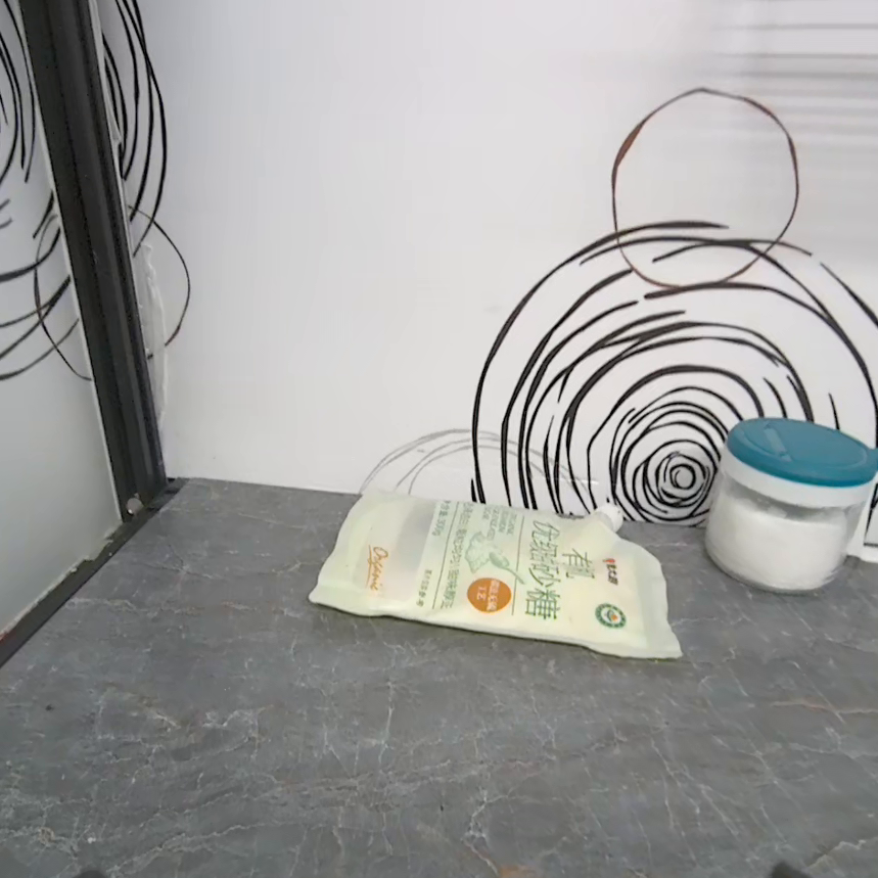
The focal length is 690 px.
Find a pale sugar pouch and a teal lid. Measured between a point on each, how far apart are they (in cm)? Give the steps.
Pale sugar pouch: pixel (494, 568), depth ~ 41.5 cm
Teal lid: pixel (807, 454), depth ~ 40.8 cm
Gap in the image plane ~ 19.7 cm
Depth gap = 41.5 - 40.8 = 0.7 cm
Distance = sqrt(gap in the image plane**2 + depth gap**2) = sqrt(19.7**2 + 0.7**2) = 19.7 cm
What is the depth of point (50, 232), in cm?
46.3
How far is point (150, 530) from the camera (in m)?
0.466
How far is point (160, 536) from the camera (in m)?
0.460
